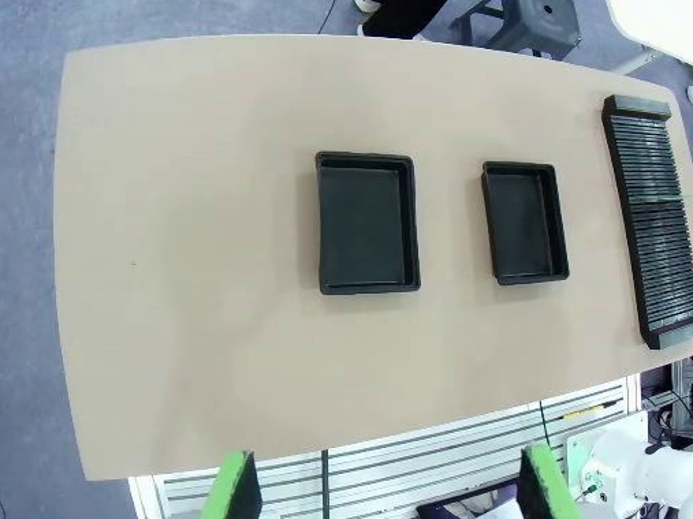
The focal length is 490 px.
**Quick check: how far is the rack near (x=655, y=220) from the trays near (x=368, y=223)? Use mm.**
I get 571 mm.

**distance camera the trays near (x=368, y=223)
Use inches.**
The camera is 26.5 in from the trays near (x=368, y=223).

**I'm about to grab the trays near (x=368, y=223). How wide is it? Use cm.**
My estimate is 13.0 cm.

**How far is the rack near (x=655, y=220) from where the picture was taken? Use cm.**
84.3 cm, roughly.

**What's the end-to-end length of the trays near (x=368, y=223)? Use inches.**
Roughly 7.5 in.

